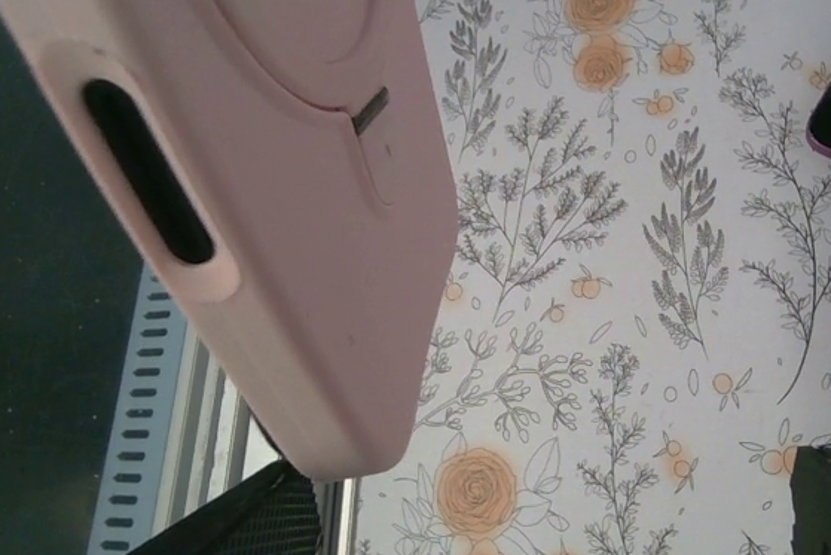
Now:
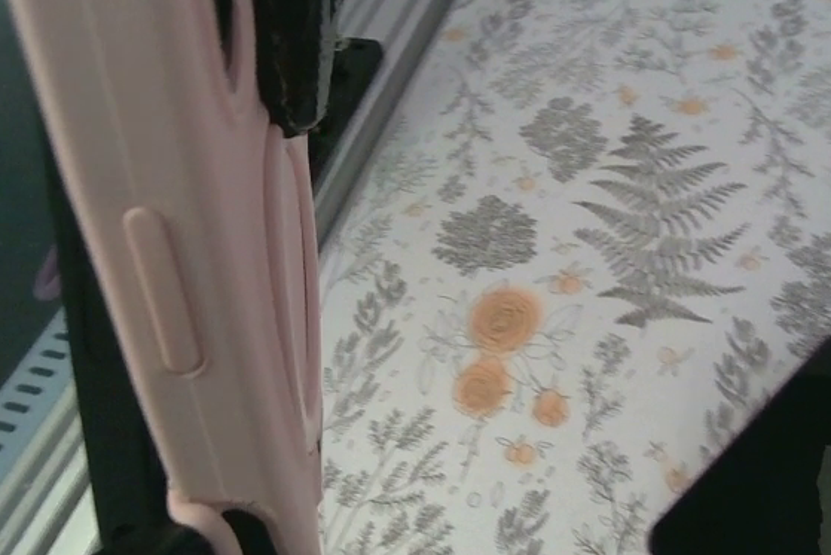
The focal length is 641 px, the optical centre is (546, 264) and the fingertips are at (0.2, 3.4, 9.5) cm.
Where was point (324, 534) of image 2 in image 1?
[502, 229]
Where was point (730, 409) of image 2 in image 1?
out of view
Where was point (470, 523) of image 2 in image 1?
[633, 175]
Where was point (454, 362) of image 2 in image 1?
[565, 52]
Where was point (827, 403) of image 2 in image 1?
out of view
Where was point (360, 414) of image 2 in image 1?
[492, 124]
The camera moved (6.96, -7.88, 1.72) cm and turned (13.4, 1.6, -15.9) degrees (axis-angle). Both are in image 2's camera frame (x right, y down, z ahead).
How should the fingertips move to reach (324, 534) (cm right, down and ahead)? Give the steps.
Match in image 1: (502, 229)
Lens distortion: small
With the camera's turn undone = (502, 229) rotated by (-13.4, -1.6, 15.9) degrees = (474, 365)
Shift in y = 365 - 534 = -169 px
Pixels from centre = 365 - 264 = 101 px
Depth = (focal length · move down - pixels from centre · move ahead) / shift = (641 · (-7.88) - 101 · 1.72) / (-169) = (-5051.08 - 173.72) / (-169) = -5224.8 / (-169) = 30.9 cm
Right of the camera = (x - centre x) · depth / focal length = (324 - 546) · 30.9 / 641 = -10.7 cm
Down from the camera = (y - centre y) · depth / focal length = (534 - 264) · 30.9 / 641 = 13.0 cm
From the fingertips = (right, down, depth) - fingertips = (-10.7, 13.0, 30.9) - (0.2, 3.4, 9.5) = (-10.9, 9.6, 21.4) cm
Between the fingers? no
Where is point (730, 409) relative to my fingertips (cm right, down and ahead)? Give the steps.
Match in image 1: out of view, so can't triangulate
Depth ≈ 31.1 cm
Right of the camera = (x - centre x) · depth / focal length = (730 - 546) · 31.1 / 641 = 8.9 cm
Down from the camera = (y - centre y) · depth / focal length = (409 - 264) · 31.1 / 641 = 7.0 cm
From the fingertips = (right, down, depth) - fingertips = (8.9, 7.0, 31.1) - (0.2, 3.4, 9.5) = (8.7, 3.6, 21.6) cm
Between the fingers? no
